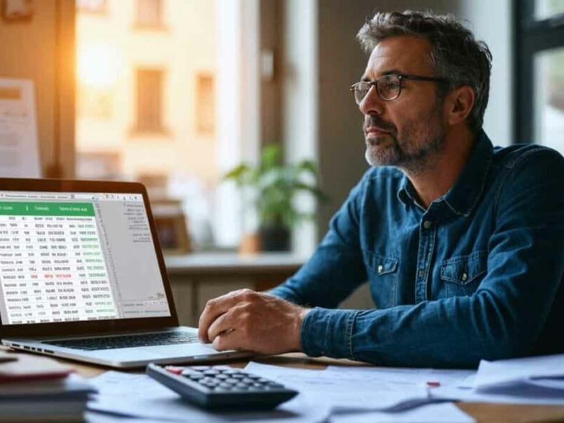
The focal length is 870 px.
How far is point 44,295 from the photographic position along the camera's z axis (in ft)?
4.98

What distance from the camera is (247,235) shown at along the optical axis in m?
4.02

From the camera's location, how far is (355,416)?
0.96m

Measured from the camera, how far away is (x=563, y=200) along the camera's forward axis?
153 cm

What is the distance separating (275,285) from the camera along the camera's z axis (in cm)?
343

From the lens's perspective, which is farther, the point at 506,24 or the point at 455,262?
the point at 506,24

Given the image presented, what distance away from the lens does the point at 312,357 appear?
4.63 ft

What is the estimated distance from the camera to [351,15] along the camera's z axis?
3781mm

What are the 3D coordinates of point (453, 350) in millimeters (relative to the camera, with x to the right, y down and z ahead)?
(257, 208, 1315)

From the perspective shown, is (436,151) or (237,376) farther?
(436,151)

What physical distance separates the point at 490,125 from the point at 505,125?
0.23 ft

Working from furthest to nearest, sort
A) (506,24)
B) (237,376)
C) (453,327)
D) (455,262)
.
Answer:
(506,24)
(455,262)
(453,327)
(237,376)

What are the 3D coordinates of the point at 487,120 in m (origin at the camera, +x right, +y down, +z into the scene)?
(0.86, -0.38, 3.70)

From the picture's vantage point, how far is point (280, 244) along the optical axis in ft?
12.8

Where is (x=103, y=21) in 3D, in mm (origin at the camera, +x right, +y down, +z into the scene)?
(-788, -840, 3840)

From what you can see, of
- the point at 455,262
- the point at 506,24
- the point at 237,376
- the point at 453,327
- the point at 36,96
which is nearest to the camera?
the point at 237,376

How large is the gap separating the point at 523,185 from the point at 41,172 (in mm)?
1747

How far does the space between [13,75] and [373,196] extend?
1350 millimetres

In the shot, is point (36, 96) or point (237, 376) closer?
point (237, 376)

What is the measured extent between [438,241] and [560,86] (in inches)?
80.7

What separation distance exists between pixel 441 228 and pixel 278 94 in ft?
8.13

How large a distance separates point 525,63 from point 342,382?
276 cm

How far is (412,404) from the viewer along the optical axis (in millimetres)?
1020
